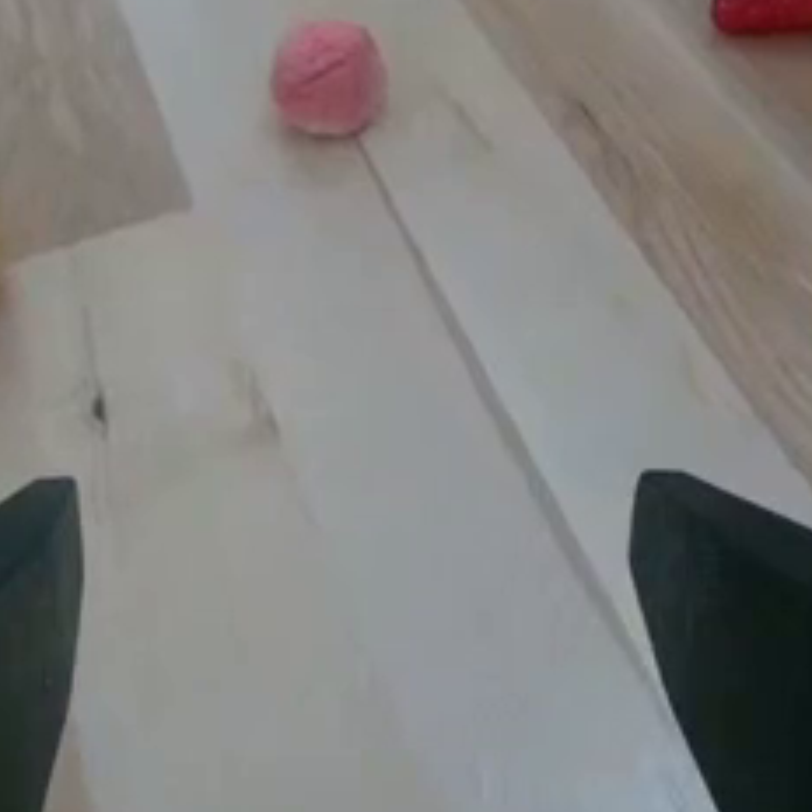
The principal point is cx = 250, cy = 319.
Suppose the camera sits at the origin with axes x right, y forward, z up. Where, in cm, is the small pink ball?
(1.9, 27.1, 5.9)
